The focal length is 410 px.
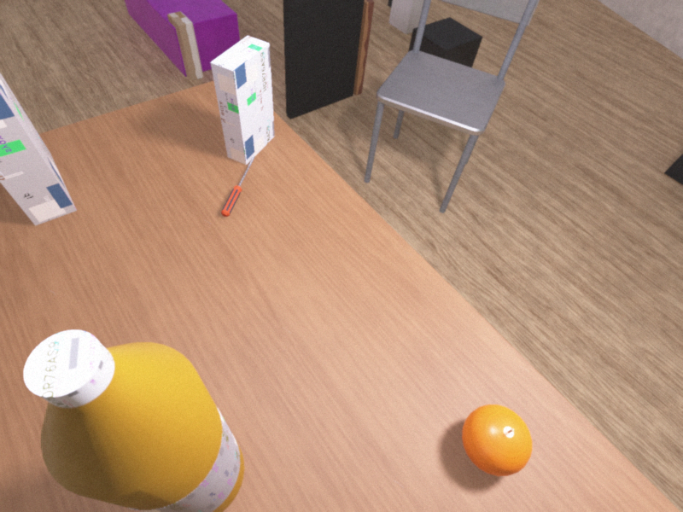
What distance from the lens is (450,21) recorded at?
2.32 m

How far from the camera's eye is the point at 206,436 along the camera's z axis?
261 millimetres

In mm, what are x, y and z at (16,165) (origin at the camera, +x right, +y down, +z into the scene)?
(-411, -115, 520)

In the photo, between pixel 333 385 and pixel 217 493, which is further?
pixel 333 385

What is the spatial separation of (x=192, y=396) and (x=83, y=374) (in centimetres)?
7.7

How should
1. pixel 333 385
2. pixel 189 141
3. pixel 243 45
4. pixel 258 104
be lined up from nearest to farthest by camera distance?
pixel 333 385 → pixel 243 45 → pixel 258 104 → pixel 189 141

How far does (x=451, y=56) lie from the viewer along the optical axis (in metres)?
2.20

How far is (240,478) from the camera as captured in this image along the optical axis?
0.41 metres

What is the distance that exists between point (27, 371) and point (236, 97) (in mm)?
508

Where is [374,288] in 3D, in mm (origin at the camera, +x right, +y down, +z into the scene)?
(46, 46, 579)

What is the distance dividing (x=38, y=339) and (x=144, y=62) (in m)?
2.37

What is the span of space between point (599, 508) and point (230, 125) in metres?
0.69

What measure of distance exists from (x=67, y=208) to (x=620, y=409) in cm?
169.0

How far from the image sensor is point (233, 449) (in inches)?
14.31

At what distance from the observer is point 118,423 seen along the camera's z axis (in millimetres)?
200

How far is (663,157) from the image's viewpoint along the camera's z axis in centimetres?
226.5

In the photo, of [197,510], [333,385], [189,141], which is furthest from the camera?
[189,141]

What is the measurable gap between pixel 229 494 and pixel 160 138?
587mm

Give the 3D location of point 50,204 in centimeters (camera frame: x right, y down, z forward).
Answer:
(-41.2, -7.3, 58.4)

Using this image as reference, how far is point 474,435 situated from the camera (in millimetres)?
427

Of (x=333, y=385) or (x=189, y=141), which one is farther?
(x=189, y=141)

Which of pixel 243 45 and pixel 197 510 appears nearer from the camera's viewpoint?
pixel 197 510

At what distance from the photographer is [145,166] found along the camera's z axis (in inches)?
26.79
